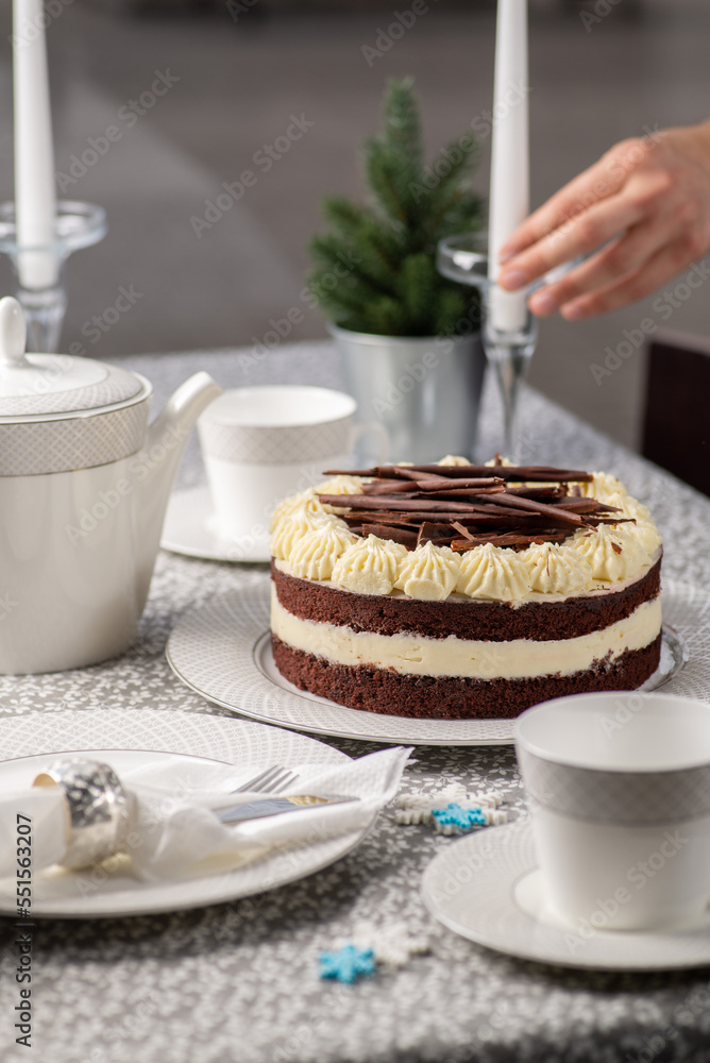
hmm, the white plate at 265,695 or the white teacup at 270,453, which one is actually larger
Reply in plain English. Comparing the real dimensions of the white plate at 265,695 and the white teacup at 270,453, the bigger is the white plate.
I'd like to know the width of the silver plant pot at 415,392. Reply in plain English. The estimated width of the silver plant pot at 415,392 is 5.1 inches.
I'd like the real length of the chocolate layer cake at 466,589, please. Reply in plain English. The longest side of the chocolate layer cake at 466,589 is approximately 8.0 inches.
